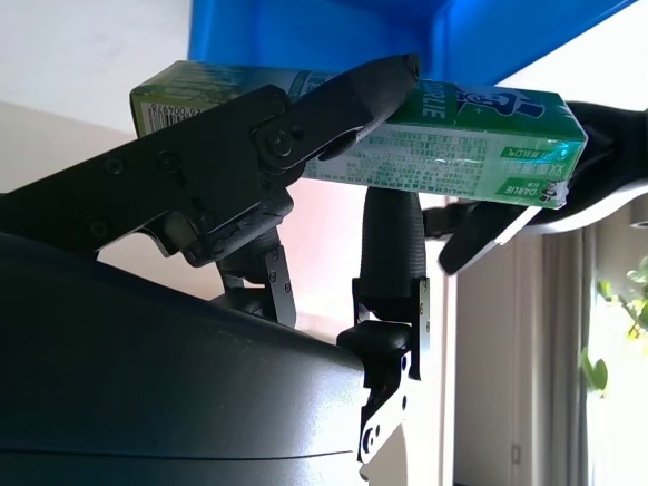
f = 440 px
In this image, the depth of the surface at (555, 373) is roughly 172 cm.
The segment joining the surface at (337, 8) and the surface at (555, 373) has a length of 183 cm.
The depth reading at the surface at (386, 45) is 31 cm.
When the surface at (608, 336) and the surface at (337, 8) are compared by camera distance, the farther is the surface at (608, 336).
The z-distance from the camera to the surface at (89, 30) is 32 cm.
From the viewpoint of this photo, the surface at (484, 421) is 187 cm away.
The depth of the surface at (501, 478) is 180 cm.
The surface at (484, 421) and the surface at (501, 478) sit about 23 cm from each other.
